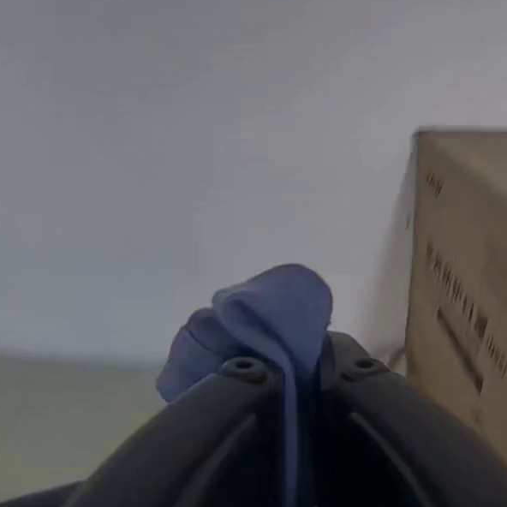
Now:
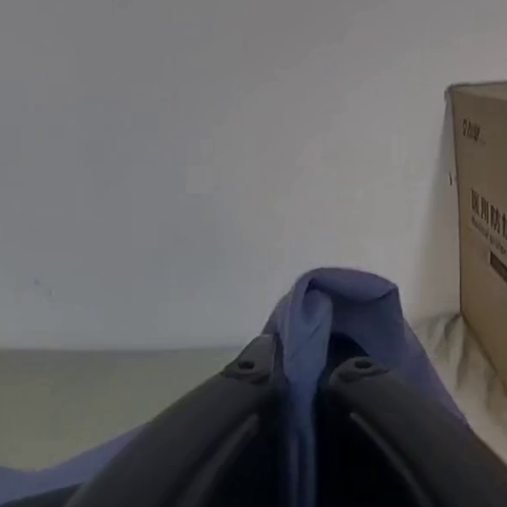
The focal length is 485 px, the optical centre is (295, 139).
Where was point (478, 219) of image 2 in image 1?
[430, 270]
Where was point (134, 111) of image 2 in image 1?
[97, 130]
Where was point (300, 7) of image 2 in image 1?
[275, 39]
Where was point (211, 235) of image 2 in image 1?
[168, 256]
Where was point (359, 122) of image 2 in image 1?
[323, 160]
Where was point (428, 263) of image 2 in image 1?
[379, 297]
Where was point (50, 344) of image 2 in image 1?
[6, 344]
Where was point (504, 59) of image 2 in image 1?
[476, 109]
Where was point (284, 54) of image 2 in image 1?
[254, 86]
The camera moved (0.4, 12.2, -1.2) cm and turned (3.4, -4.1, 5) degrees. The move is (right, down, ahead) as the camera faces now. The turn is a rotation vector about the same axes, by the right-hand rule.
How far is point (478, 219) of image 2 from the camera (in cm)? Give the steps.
Match in image 1: (430, 270)
Lens distortion: too large to triangulate
Depth by eye ≈ 84.9 cm
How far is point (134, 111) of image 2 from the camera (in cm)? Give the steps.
Match in image 1: (97, 130)
Lens distortion: too large to triangulate
Depth by eye ≈ 93.3 cm
